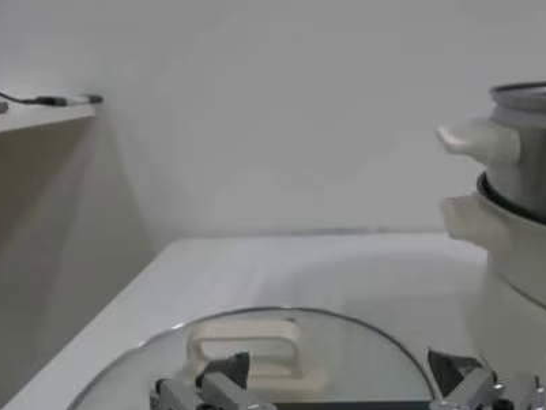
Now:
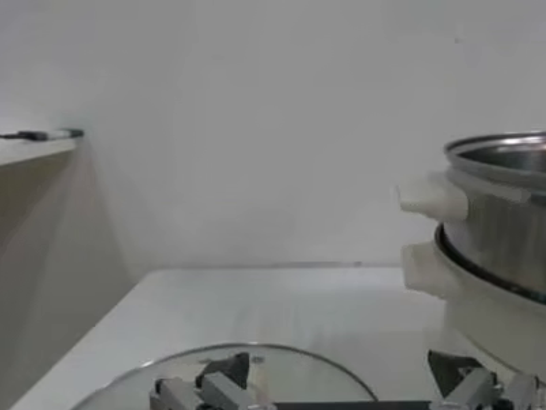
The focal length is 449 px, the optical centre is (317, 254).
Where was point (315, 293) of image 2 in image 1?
[341, 258]
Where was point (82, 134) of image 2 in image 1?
[101, 100]
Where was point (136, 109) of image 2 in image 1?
[155, 72]
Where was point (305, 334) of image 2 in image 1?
[334, 297]
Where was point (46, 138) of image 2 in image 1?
[66, 103]
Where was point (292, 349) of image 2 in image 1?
[322, 311]
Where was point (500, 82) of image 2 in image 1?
[536, 33]
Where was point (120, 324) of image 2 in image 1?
[146, 290]
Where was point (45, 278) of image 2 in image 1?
[68, 249]
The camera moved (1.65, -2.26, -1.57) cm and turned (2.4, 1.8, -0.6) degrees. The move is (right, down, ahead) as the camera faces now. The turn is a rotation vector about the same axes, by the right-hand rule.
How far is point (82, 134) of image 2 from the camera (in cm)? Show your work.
Same point in image 1: (101, 100)
Lens distortion: small
Corrected for the turn = (101, 100) rotated by (-2.4, -1.8, 0.6) degrees = (88, 116)
Parallax in y = 116 − 134 = -18 px
Pixels from centre = 116 − 254 = -138 px
Depth = (focal length × move down − pixels from centre × move ahead) ÷ parallax = (449 × (-2.26) − (-138) × (-1.57)) ÷ (-18) = (-1014.74 − 216.66) ÷ (-18) = -1231.4 ÷ (-18) = 68.4 cm
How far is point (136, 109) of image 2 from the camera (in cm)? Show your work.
Same point in image 1: (155, 72)
Lens distortion: small
Corrected for the turn = (155, 72) rotated by (-2.4, -1.8, 0.6) degrees = (143, 90)
Parallax in y = 90 − 109 = -19 px
Pixels from centre = 90 − 254 = -164 px
Depth = (focal length × move down − pixels from centre × move ahead) ÷ parallax = (449 × (-2.26) − (-164) × (-1.57)) ÷ (-19) = (-1014.74 − 257.48) ÷ (-19) = -1272.22 ÷ (-19) = 67.0 cm
